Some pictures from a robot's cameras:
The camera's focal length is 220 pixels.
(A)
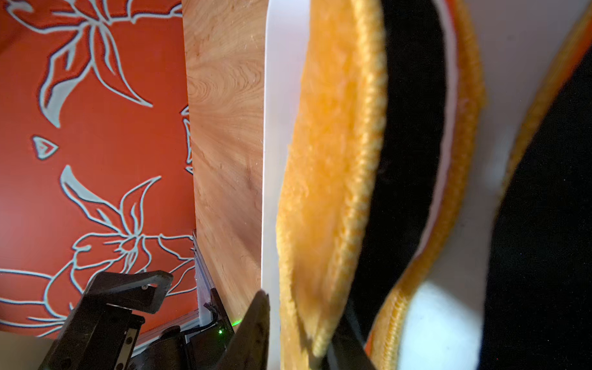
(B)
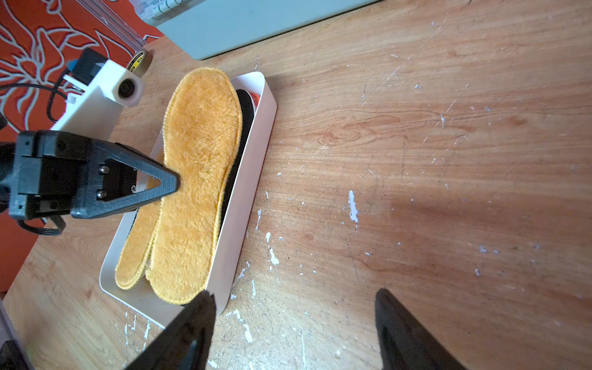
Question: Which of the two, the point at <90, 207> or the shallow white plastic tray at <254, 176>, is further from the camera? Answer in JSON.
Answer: {"answer": "shallow white plastic tray at <254, 176>"}

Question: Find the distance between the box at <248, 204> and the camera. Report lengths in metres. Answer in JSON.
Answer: {"answer_m": 0.242}

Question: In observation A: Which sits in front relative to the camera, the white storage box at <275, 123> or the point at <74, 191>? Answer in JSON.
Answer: {"answer": "white storage box at <275, 123>"}

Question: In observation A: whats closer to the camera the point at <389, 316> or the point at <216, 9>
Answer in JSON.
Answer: {"answer": "point at <389, 316>"}

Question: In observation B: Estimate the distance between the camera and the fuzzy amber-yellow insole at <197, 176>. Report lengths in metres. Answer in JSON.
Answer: {"answer_m": 0.224}

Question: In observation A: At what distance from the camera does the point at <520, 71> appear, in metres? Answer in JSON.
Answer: {"answer_m": 0.066}

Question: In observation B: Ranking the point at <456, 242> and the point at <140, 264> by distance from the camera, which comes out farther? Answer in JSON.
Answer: {"answer": "point at <140, 264>"}

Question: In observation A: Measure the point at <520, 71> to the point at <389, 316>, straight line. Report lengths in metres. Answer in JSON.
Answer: {"answer_m": 0.104}

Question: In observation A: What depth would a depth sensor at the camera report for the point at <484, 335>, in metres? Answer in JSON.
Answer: {"answer_m": 0.083}

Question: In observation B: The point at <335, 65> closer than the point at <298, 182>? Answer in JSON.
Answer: {"answer": false}

